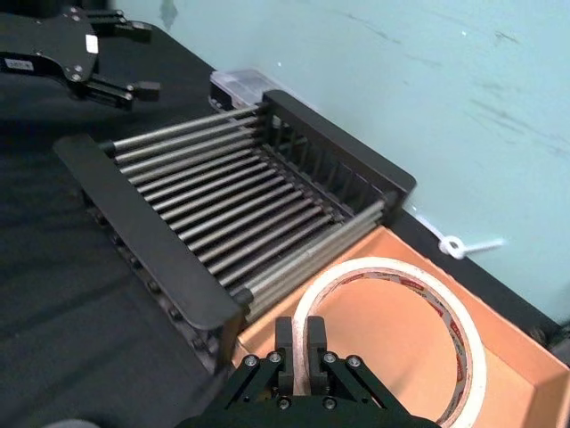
Query: depth of pixel (86, 275)
Result: 12.0 in
Query: depth of pixel (472, 206)
Result: 15.9 in
Query: depth of pixel (497, 193)
Result: 14.8 in
Query: depth of pixel (279, 38)
Result: 21.1 in
Query: depth of pixel (541, 398)
Result: 11.5 in
Query: depth of pixel (241, 267)
Result: 13.3 in
Query: Can you measure pixel (241, 267) to pixel (279, 38)?
Result: 15.0 in
Query: Quick one: depth of pixel (170, 242)?
Result: 9.5 in
